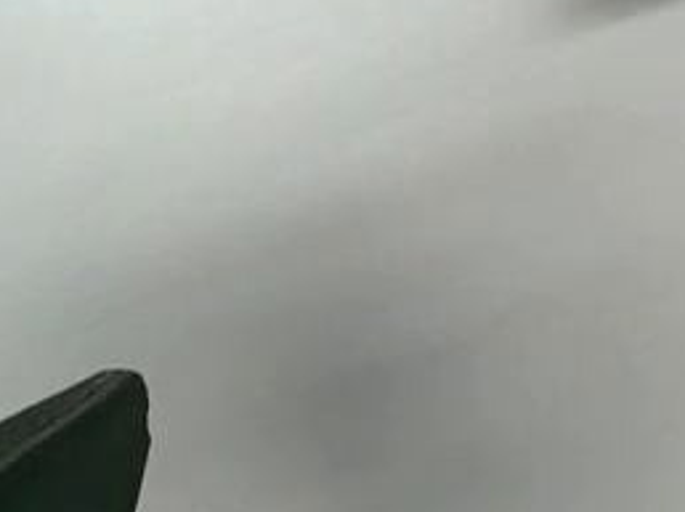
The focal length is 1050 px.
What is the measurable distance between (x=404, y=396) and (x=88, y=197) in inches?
4.51

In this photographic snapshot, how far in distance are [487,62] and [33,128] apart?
13.2 centimetres

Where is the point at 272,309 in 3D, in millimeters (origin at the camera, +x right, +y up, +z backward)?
(-21, -16, -327)

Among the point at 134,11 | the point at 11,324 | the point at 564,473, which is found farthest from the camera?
the point at 564,473

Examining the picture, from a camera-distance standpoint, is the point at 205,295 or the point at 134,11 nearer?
the point at 134,11

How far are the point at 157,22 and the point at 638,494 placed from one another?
8.67 inches

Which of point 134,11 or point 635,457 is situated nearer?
point 134,11

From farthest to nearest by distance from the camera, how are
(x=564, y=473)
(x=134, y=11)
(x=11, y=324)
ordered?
(x=564, y=473)
(x=11, y=324)
(x=134, y=11)

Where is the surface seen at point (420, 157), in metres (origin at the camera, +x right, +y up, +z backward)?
(0.024, 0.030, -0.317)

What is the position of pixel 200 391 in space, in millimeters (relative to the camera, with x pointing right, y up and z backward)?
(-43, -42, -333)

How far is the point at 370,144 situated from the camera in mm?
315

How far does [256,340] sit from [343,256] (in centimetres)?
3.8

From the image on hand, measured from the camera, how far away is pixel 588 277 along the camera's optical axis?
1.083 ft

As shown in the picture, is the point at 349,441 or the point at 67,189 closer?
the point at 67,189

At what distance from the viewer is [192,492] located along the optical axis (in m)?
0.342

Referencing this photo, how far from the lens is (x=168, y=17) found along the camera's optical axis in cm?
30.2

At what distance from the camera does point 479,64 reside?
0.311 m

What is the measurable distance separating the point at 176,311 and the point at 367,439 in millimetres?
74

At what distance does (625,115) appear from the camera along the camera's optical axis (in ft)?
1.040

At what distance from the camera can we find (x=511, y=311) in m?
0.332

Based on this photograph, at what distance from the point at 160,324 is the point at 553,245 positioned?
124mm

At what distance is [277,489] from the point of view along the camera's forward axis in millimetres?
343

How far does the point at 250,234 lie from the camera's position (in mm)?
320
